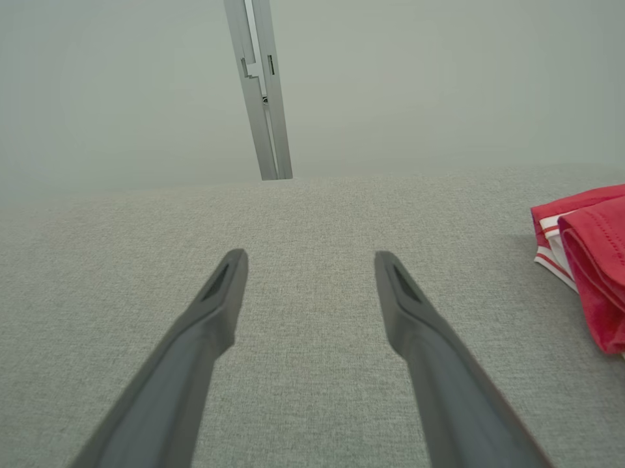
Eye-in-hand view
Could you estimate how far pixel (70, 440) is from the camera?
17.8 centimeters
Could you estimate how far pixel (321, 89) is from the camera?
65.9 centimeters
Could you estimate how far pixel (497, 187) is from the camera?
37.4 centimeters
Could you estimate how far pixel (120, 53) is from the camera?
62.8 centimeters
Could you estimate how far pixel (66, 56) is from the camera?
63.0 centimeters
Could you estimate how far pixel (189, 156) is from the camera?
74.6 centimeters
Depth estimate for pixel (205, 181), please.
77.8 centimeters
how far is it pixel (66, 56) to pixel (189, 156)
31.5 centimeters
